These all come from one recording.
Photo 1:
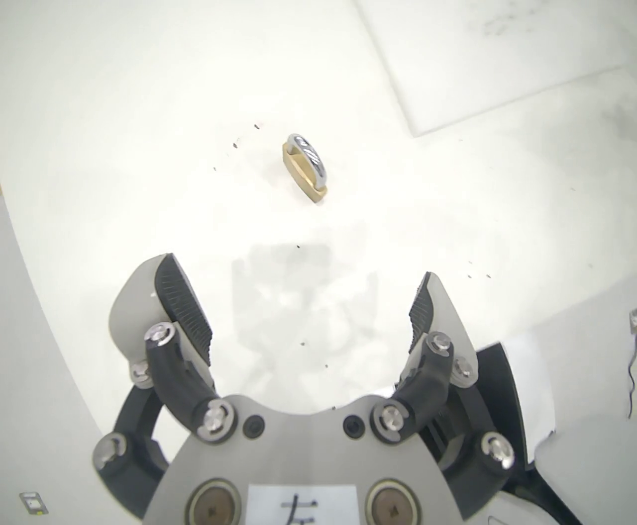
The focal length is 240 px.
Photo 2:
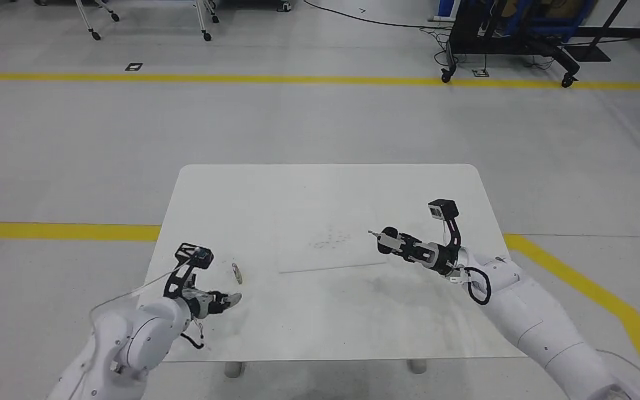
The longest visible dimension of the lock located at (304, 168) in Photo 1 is 5cm.
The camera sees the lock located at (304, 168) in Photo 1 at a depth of 18cm.
